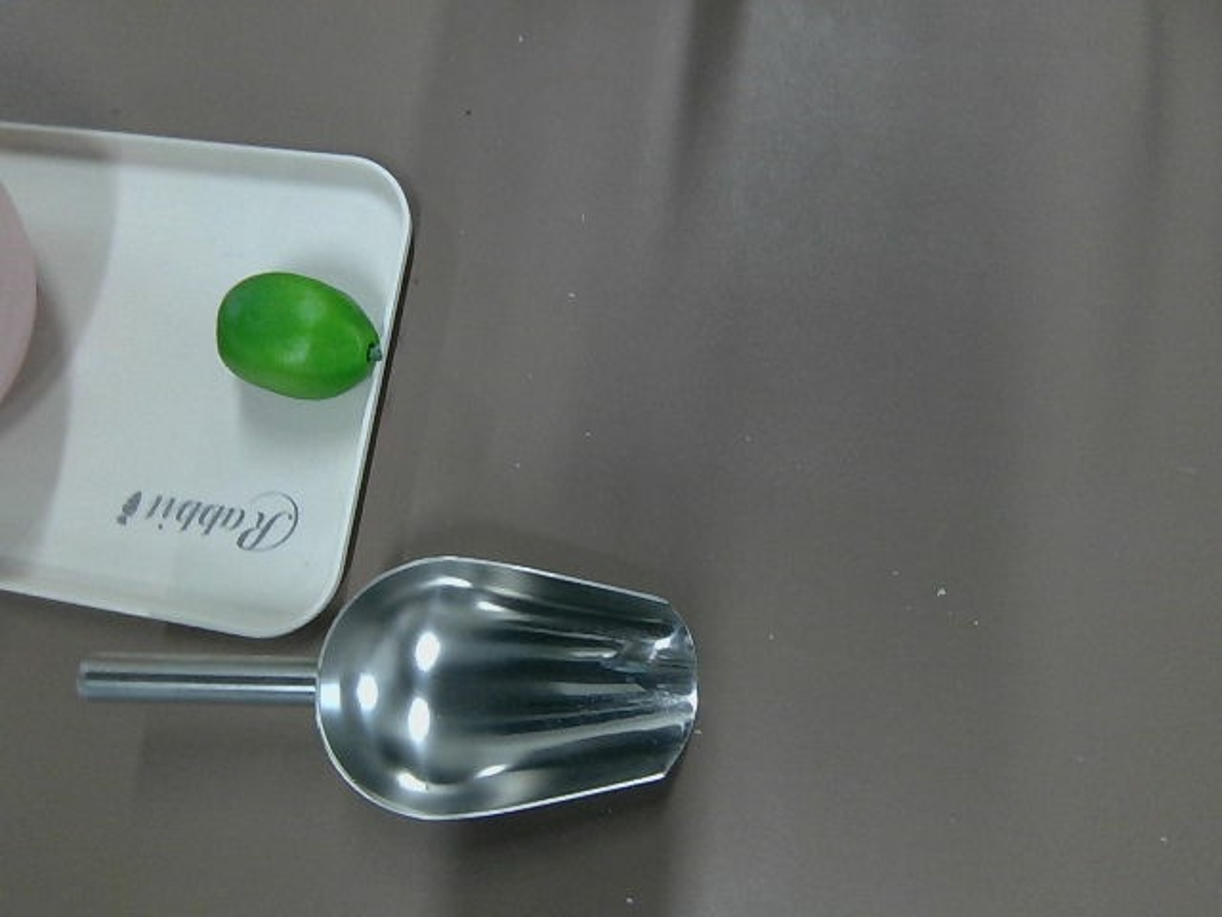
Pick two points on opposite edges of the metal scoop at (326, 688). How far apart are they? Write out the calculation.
Actual size ≈ 25.1 cm
Edge pixels: (79, 688), (695, 688)
Apparent size = 695 - 79 = 616 px
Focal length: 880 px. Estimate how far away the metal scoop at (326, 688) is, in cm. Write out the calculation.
Distance from the camera = focal length * actual size / apparent size = 880 * 25.1 / 616 = 35.9 cm
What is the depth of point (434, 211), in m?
0.414
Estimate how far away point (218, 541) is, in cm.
40.0
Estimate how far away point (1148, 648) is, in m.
0.346
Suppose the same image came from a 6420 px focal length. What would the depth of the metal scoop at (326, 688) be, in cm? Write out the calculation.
Distance from the camera = focal length * actual size / apparent size = 6420 * 25.1 / 616 = 261.6 cm
